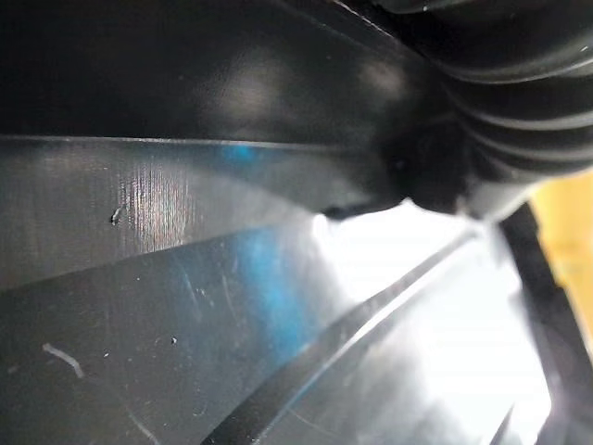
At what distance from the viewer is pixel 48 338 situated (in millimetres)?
92

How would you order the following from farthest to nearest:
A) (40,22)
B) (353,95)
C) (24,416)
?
(353,95) → (24,416) → (40,22)

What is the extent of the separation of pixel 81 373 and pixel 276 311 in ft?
0.229

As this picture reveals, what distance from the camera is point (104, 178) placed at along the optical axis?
0.351ft

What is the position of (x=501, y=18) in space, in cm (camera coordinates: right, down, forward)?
(2.4, -2.6, 3.4)

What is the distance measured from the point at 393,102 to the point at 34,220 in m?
0.155

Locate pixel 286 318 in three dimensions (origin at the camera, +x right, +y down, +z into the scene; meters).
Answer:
(-0.008, 0.037, 0.117)

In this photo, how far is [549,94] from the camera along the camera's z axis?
0.144 ft

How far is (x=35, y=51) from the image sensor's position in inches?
2.86

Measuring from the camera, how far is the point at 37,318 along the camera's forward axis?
9.1 cm

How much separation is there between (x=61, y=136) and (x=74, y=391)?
0.091 m

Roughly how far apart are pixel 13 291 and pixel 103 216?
3.5 centimetres

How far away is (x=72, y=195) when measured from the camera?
4.02 inches

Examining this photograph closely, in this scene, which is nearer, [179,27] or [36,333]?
[179,27]

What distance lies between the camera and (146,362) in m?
0.103

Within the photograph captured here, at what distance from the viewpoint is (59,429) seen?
0.292ft

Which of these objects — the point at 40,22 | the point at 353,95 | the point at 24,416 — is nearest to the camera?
the point at 40,22

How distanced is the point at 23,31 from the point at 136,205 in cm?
5.7

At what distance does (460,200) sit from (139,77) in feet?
0.547

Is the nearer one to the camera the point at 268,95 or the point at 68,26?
the point at 68,26

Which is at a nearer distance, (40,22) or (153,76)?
(40,22)

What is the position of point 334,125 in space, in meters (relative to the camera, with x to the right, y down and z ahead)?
(0.016, -0.057, 0.153)

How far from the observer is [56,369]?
92mm
